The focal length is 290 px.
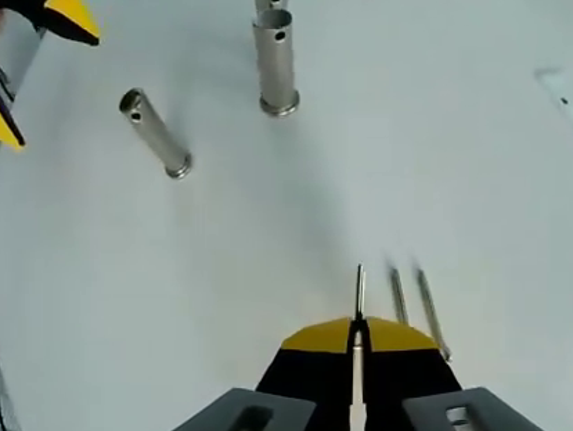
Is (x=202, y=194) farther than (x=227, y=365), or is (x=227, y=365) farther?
(x=202, y=194)

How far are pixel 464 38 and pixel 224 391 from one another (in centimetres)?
32.3

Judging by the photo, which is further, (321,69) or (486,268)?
(321,69)

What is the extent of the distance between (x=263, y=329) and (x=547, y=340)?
0.172 meters

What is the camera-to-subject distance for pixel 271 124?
0.572 ft

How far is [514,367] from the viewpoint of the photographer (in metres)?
0.116

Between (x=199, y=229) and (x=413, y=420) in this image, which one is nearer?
(x=413, y=420)

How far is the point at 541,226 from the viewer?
14.0cm

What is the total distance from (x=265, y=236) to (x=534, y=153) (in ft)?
0.655

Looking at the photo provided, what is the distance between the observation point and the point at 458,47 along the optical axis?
0.628ft

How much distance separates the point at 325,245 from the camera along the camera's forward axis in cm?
14.9

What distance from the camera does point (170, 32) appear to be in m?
0.215

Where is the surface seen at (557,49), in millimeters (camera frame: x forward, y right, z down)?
(196, 317, -199)

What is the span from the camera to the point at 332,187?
0.521 ft

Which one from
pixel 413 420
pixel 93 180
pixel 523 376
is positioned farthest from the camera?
pixel 93 180

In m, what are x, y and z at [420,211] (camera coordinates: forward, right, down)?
(0.151, 0.073, -0.002)

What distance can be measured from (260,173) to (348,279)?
2.92 inches

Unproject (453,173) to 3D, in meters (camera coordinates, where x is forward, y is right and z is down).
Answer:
(0.156, 0.100, -0.024)

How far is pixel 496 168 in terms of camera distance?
15.5 centimetres

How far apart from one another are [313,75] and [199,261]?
5.48 inches

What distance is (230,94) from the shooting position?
184 millimetres

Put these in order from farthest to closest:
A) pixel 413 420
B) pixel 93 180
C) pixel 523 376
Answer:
pixel 93 180 → pixel 523 376 → pixel 413 420

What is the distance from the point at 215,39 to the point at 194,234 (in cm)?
15.9
